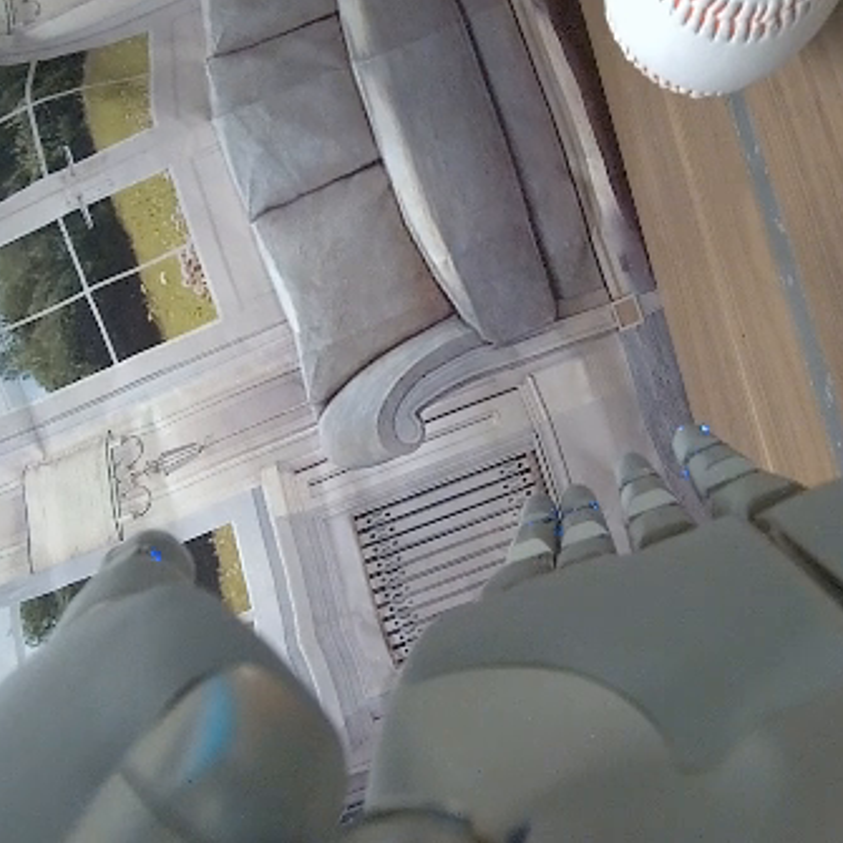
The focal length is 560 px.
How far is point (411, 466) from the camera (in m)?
0.524
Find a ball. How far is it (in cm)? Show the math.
Location: (728, 6)
Edges: (607, 20), (826, 20)
Span in the image = 826 - 607 = 219 px
Real span ≈ 5.9 cm
Distance from the camera = focal length * real span / span in the image = 560 * 5.9 / 219 = 15.1 cm
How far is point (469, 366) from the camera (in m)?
0.527
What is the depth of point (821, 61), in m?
0.192
